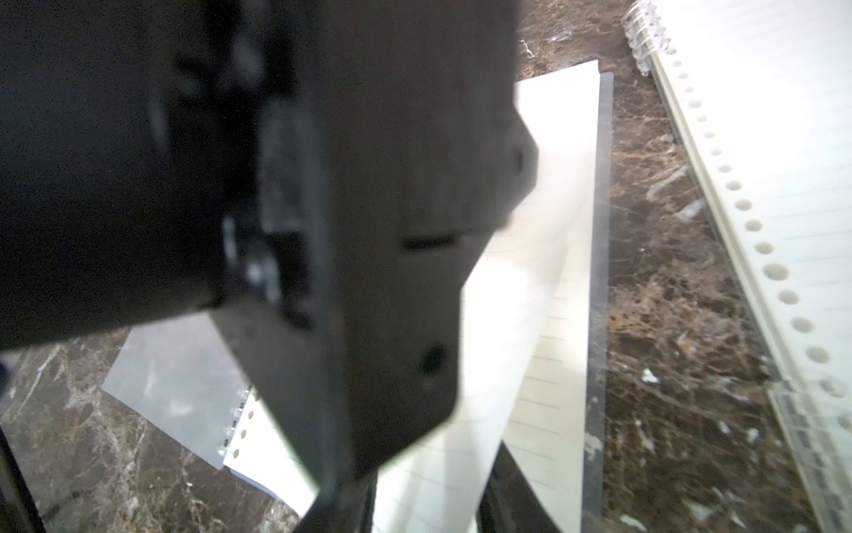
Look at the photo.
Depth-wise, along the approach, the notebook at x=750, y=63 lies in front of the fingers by 112 millimeters.
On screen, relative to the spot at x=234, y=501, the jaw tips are higher.
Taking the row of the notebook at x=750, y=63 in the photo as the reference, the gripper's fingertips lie below it.
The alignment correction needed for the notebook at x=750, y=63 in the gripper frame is 161 millimeters to the right and 105 millimeters up.
